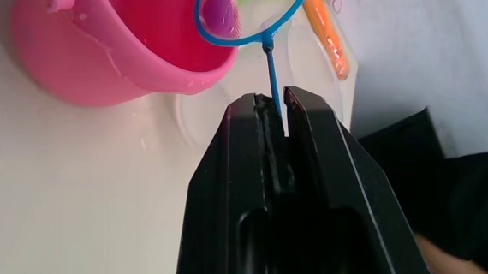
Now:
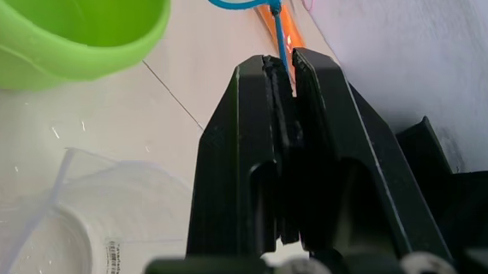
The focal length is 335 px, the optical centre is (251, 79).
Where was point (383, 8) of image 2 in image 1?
[395, 15]
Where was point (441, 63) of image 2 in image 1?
[440, 63]
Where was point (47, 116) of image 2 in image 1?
hidden
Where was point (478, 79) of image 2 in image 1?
[470, 78]
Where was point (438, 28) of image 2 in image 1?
[439, 33]
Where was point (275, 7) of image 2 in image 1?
moved
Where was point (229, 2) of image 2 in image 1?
moved
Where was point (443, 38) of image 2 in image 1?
[442, 42]
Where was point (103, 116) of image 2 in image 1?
hidden
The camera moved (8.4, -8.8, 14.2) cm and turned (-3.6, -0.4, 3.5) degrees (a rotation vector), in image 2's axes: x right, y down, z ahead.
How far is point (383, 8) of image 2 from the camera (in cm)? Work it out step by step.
Match in image 1: (395, 15)
Lens distortion: small
Without the rotation = (395, 15) rotated by (3.6, 0.4, -3.5) degrees = (395, -16)
Disparity in y = -16 - 8 = -24 px
Pixels from centre = -16 - 79 = -95 px
Depth = (focal length * move down - pixels from centre * move ahead) / disparity = (335 * (-8.8) - (-95) * 14.2) / (-24) = (-2948 - (-1349)) / (-24) = -1599 / (-24) = 66.6 cm
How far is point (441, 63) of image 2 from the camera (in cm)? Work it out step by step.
Match in image 1: (440, 63)
Lens distortion: small
Without the rotation = (440, 63) rotated by (3.6, 0.4, -3.5) degrees = (442, 30)
Disparity in y = 30 - 63 = -33 px
Pixels from centre = 30 - 79 = -49 px
Depth = (focal length * move down - pixels from centre * move ahead) / disparity = (335 * (-8.8) - (-49) * 14.2) / (-33) = (-2948 - (-695.8)) / (-33) = -2252.2 / (-33) = 68.2 cm
